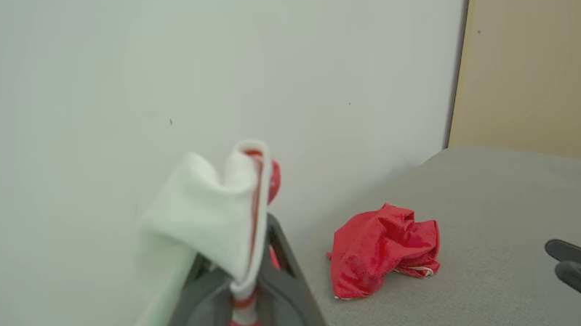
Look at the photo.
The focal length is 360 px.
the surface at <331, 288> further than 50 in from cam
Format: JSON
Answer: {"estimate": false}
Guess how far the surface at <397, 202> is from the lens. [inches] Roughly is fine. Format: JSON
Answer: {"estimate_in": 32}
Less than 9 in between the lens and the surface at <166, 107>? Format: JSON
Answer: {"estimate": false}
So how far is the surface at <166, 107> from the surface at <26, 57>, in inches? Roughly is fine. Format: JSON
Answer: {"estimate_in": 8}
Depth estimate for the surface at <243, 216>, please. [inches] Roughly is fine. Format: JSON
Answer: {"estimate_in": 3}
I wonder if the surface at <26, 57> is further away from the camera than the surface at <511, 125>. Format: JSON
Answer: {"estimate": false}
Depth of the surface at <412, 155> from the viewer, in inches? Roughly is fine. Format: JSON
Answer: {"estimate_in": 55}
